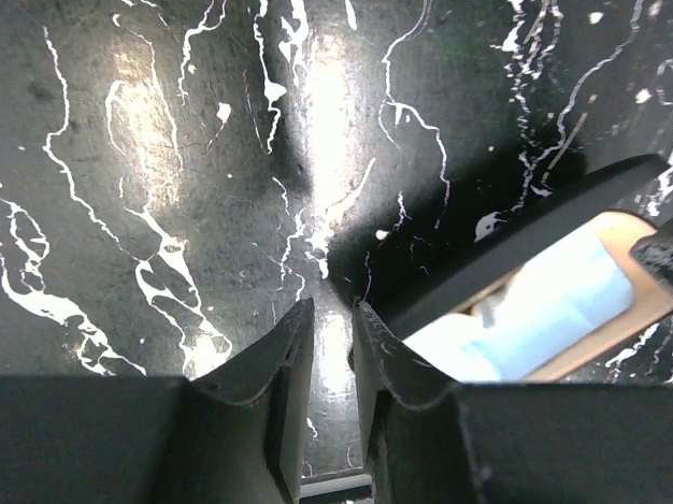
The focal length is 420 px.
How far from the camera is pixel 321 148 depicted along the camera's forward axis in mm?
177

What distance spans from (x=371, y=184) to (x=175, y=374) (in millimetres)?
146

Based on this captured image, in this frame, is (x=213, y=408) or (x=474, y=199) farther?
(x=474, y=199)

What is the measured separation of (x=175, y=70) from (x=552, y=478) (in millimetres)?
165

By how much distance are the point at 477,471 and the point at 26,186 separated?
0.19 meters

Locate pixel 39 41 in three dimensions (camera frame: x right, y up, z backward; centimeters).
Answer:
(-10.0, 7.1, -14.0)

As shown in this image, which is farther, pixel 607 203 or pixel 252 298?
pixel 252 298

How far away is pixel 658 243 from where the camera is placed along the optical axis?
0.577 feet

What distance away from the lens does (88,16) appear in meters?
0.14

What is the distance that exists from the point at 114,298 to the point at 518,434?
0.663 feet

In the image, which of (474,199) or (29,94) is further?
(474,199)

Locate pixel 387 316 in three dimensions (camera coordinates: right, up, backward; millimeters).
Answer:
(22, -27, -178)

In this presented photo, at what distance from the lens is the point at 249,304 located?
0.695ft

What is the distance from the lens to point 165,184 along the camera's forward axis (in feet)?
0.57

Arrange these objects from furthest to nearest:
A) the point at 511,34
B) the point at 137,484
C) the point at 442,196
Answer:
the point at 442,196, the point at 511,34, the point at 137,484

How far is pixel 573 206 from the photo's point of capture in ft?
0.54

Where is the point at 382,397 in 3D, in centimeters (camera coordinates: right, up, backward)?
(0.8, -2.4, -7.0)

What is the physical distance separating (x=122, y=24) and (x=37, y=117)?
4.7 cm

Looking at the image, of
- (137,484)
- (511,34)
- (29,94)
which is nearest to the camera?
(137,484)

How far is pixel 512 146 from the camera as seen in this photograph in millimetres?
194

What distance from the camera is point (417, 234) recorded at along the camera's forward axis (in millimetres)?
209

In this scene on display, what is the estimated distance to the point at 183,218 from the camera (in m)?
0.18

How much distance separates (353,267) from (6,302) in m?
0.16
